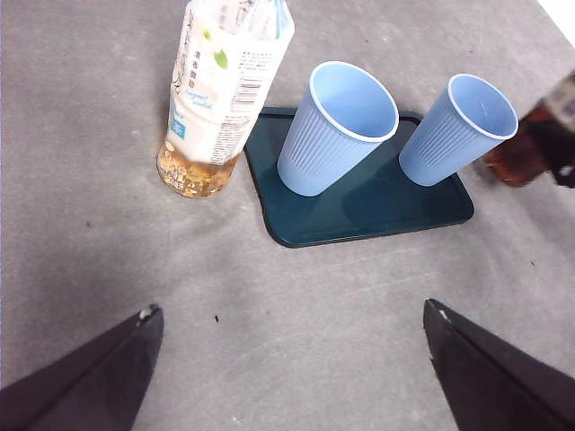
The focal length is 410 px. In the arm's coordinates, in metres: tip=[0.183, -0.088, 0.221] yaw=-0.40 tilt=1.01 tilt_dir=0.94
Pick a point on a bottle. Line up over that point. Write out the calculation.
Bottle: pixel (234, 42)
Spot straight below the gripper: (196, 419)
Offset right in the picture ~ -0.027 m (measured parallel to the ground, though from here the point appears right of the landing spot)
Offset up in the picture ~ 0.161 m
Picture right, in the arm's axes = (cos(yaw), sin(yaw)) = (cos(-0.40), sin(-0.40)) = (0.921, -0.389)
Picture up, in the arm's axes = (-sin(yaw), cos(yaw)) = (0.389, 0.921)
Move = offset right * picture right + offset up * picture up = -0.027 * (0.921, -0.389) + 0.161 * (0.389, 0.921) = (0.038, 0.159) m
New position = tip + move = (0.183, -0.088) + (0.038, 0.159) = (0.221, 0.071) m
Distance to move = sqrt(0.038**2 + 0.159**2) = 0.163 m
Lined up already (within 0.02 m)? 0.163 >= 0.02, so no
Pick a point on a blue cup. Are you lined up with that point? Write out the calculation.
Blue cup: pixel (458, 138)
Spot straight below the gripper: (196, 419)
Offset right in the picture ~ 0.210 m
Offset up in the picture ~ 0.246 m
Picture right, in the arm's axes = (cos(yaw), sin(yaw)) = (cos(-0.40), sin(-0.40)) = (0.921, -0.389)
Picture up, in the arm's axes = (-sin(yaw), cos(yaw)) = (0.389, 0.921)
Move = offset right * picture right + offset up * picture up = 0.210 * (0.921, -0.389) + 0.246 * (0.389, 0.921) = (0.289, 0.145) m
New position = tip + move = (0.183, -0.088) + (0.289, 0.145) = (0.472, 0.057) m
Distance to move = sqrt(0.289**2 + 0.145**2) = 0.323 m
Lined up (within 0.02 m)? 0.323 >= 0.02, so no
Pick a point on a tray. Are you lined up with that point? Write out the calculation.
Tray: pixel (374, 201)
Spot straight below the gripper: (196, 419)
Offset right in the picture ~ 0.158 m
Offset up in the picture ~ 0.214 m
Picture right, in the arm's axes = (cos(yaw), sin(yaw)) = (cos(-0.40), sin(-0.40)) = (0.921, -0.389)
Picture up, in the arm's axes = (-sin(yaw), cos(yaw)) = (0.389, 0.921)
Move = offset right * picture right + offset up * picture up = 0.158 * (0.921, -0.389) + 0.214 * (0.389, 0.921) = (0.229, 0.136) m
New position = tip + move = (0.183, -0.088) + (0.229, 0.136) = (0.412, 0.048) m
Distance to move = sqrt(0.229**2 + 0.136**2) = 0.266 m
Lined up (within 0.02 m)? 0.266 >= 0.02, so no
